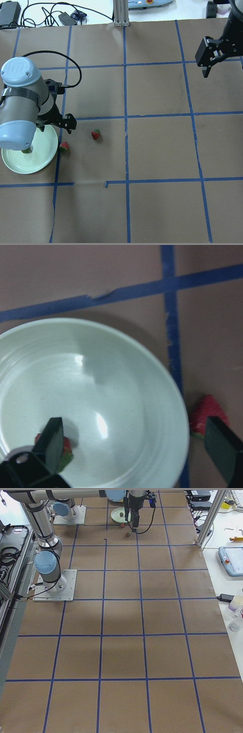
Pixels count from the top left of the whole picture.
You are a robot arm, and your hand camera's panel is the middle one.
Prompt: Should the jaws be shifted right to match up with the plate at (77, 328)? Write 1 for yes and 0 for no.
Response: 0

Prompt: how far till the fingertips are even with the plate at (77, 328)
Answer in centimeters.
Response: about 2.9 cm

